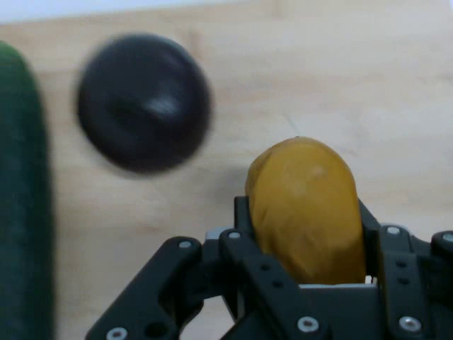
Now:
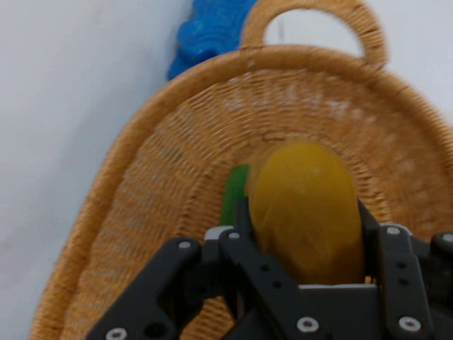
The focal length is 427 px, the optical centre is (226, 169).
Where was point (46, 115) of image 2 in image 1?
out of view
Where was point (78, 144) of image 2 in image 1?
out of view
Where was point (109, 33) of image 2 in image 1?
out of view
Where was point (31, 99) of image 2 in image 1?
out of view
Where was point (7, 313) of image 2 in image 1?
out of view
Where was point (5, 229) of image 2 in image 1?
out of view
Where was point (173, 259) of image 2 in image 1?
on the gripper
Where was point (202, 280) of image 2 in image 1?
moved
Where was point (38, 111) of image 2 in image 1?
out of view
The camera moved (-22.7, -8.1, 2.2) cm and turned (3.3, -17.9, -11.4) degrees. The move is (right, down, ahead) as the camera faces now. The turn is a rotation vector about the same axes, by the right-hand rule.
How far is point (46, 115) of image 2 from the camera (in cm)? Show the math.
Match in image 1: out of view, so can't triangulate
Depth by eye ≈ 45.2 cm
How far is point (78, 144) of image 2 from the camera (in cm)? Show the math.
Match in image 1: out of view, so can't triangulate
Depth by eye ≈ 42.7 cm
